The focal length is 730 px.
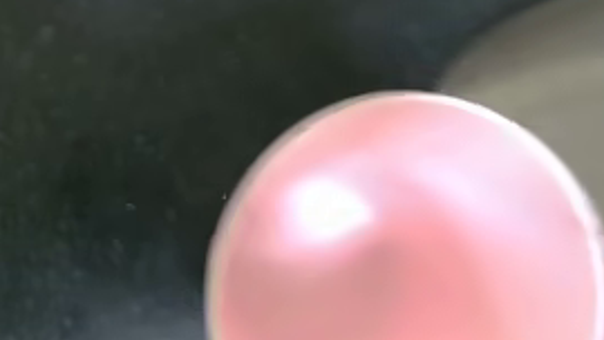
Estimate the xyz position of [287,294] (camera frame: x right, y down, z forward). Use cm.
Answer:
(-0.3, 2.4, 13.9)

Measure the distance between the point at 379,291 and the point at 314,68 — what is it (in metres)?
0.094

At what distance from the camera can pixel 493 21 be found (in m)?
0.240

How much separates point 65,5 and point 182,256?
0.078m

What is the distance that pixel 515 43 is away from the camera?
0.242 meters

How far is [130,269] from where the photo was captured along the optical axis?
0.199 meters

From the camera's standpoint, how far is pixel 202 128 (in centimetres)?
20.8

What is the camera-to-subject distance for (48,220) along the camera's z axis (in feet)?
0.632

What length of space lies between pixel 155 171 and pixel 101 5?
50 mm

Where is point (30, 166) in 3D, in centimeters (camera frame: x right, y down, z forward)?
(-7.5, -0.1, 19.2)

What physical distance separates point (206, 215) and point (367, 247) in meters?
0.073

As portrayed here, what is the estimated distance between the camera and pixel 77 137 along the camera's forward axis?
19.6 centimetres

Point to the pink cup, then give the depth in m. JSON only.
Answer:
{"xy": [410, 303], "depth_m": 0.145}

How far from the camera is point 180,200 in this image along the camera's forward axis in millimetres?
204

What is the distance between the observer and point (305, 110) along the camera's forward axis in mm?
218
